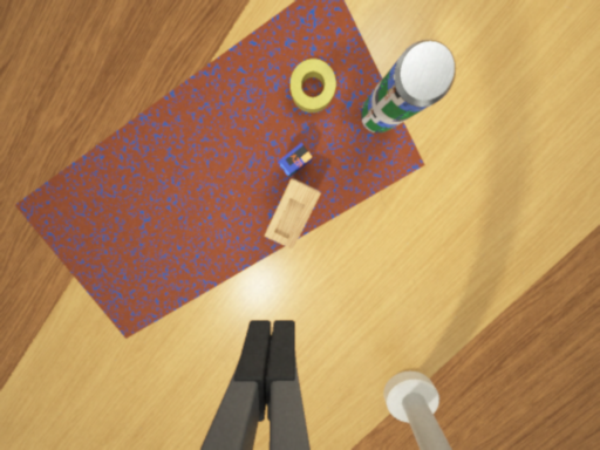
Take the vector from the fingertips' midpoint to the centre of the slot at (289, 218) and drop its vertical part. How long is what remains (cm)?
About 2.5 centimetres.

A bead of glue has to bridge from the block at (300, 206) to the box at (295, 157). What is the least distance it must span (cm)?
About 0.6 centimetres.

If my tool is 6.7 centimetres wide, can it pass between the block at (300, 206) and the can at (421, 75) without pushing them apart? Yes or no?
Yes.

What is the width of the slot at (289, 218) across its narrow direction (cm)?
About 2.0 centimetres.

